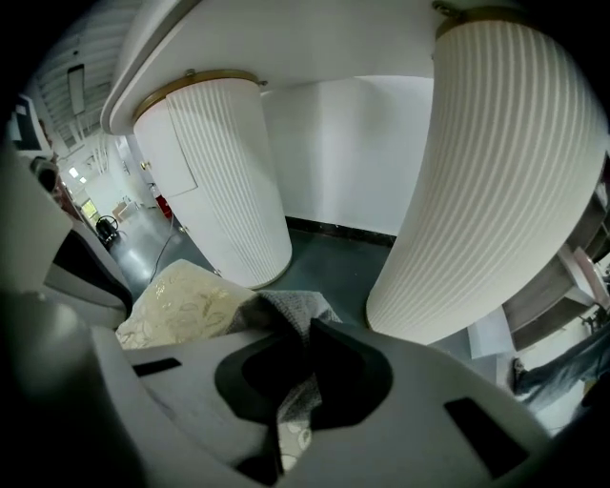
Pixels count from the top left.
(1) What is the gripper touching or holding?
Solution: It appears to be holding a piece of grey fabric between its black fingertips.
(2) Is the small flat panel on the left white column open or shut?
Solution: The panel looks shut.
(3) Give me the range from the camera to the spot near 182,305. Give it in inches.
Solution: About 4.9 inches from the camera.
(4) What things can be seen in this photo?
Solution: There are two white ribbed columns, a white wall, a dark floor, a patterned cream fabric item, some grey fabric and the gripper.
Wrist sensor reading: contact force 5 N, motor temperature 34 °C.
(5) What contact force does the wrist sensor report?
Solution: 5 N
